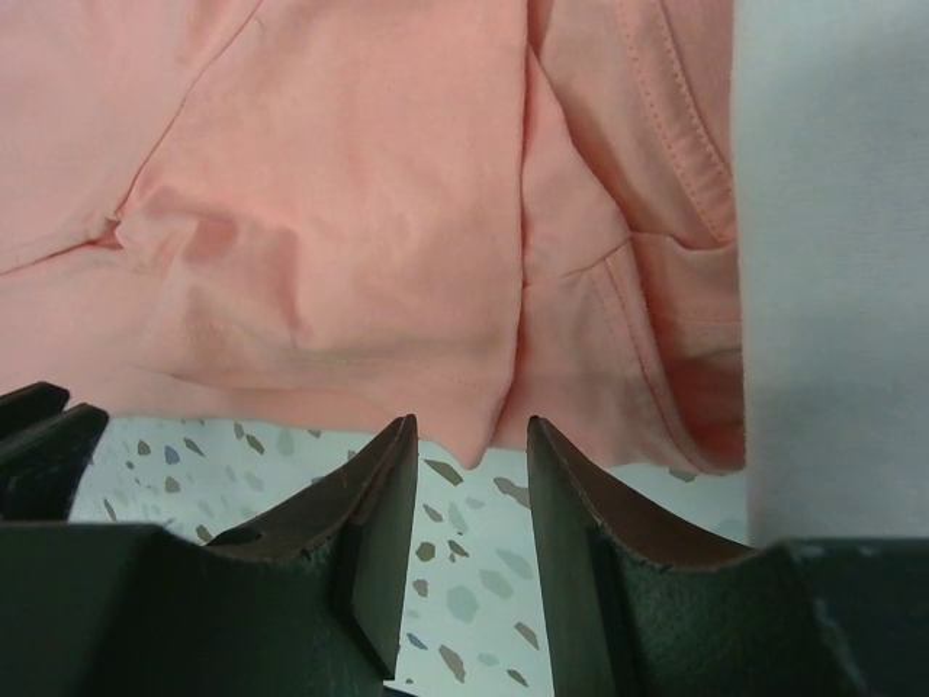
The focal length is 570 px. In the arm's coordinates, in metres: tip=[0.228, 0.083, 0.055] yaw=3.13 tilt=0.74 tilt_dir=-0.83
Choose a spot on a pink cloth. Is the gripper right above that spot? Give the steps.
Pink cloth: at (350, 214)
Going straight down, the gripper lands at: (541, 374)
Offset right in the picture ≈ -0.072 m
Offset up in the picture ≈ 0.046 m
Picture right, in the arm's axes = (cos(yaw), sin(yaw)) = (cos(3.13), sin(3.13)) = (-1.000, 0.012)
Picture up, in the arm's axes = (-sin(yaw), cos(yaw)) = (-0.012, -1.000)
Move = offset right × picture right + offset up × picture up = -0.072 × (-1.000, 0.012) + 0.046 × (-0.012, -1.000) = (0.071, -0.047) m
Goal = tip + move = (0.228, 0.083) + (0.071, -0.047) = (0.299, 0.036) m
Distance to move = √(0.071² + (-0.047)²) = 0.085 m
Lined up (within 0.02 m)? 0.085 ≥ 0.02, so no
